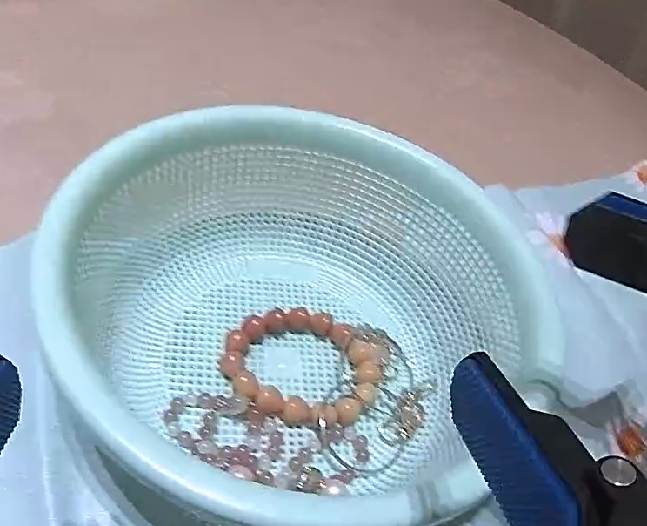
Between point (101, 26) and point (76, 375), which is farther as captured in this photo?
point (101, 26)

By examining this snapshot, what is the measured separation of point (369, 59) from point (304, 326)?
345 mm

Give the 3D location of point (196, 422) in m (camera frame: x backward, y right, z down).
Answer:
(-0.215, -0.051, 0.068)

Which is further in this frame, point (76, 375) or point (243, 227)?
point (243, 227)

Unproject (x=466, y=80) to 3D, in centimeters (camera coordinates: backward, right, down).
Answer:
(-52.2, 15.3, -18.3)

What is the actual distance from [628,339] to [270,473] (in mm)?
240

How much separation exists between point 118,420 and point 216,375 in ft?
0.331

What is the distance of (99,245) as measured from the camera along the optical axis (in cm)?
21.4

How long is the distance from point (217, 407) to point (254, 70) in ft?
1.081

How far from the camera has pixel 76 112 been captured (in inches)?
14.08

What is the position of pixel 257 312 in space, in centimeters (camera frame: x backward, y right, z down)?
(-26.8, -3.3, 2.5)

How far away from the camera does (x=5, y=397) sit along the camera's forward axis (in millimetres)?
96

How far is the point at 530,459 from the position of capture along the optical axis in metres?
0.083

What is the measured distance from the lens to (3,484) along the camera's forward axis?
0.565 ft

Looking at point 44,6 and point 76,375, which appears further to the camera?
point 44,6

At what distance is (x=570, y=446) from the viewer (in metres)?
0.084

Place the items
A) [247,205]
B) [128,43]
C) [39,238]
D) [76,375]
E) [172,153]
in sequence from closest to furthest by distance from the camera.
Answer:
[76,375] → [39,238] → [172,153] → [247,205] → [128,43]

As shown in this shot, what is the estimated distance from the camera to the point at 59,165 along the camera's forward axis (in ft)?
1.010

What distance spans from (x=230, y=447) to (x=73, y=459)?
65 mm

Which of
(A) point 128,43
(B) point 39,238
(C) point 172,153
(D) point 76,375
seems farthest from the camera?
(A) point 128,43

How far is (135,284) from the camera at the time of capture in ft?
0.817

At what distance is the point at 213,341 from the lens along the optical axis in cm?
24.9

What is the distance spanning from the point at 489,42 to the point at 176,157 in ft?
1.789
